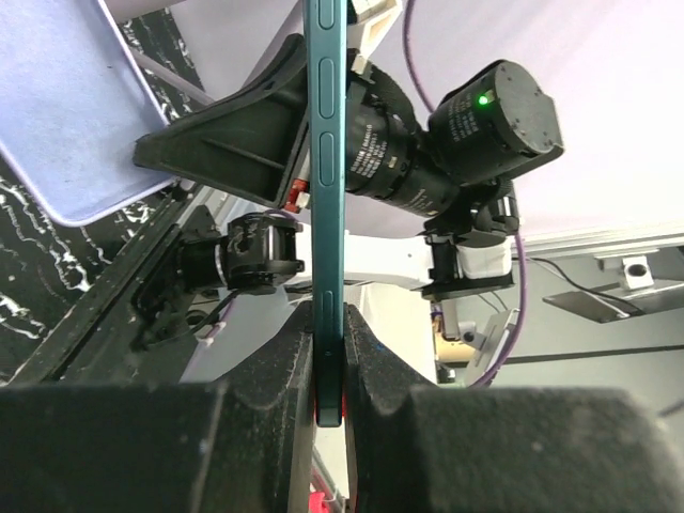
- What margin of depth does the spot at (278, 245) have over the spot at (362, 19)? (in centimetres) Reply in plain English.
- 22 centimeters farther.
- Distance between the spot at (227, 166) and the spot at (94, 298) please
(in centimetres) Reply in plain English.
- Somewhere around 24 centimeters.
- Tell me how far it is between the spot at (278, 245) and the spot at (362, 19). (in centimetres) Reply in plain English.
- Straight line: 26 centimeters.
- What's the distance to the spot at (461, 222) from the camera position? (in centimetres) Reply in plain English.
- 32 centimeters from the camera.
- Please tell me the depth of the spot at (409, 170) as seen from the camera. (in centimetres) Reply in plain English.
- Roughly 27 centimeters from the viewpoint.
- Let me know the depth of the spot at (94, 298). (in centimetres) Reply in plain English.
- The spot at (94, 298) sits about 38 centimeters away.
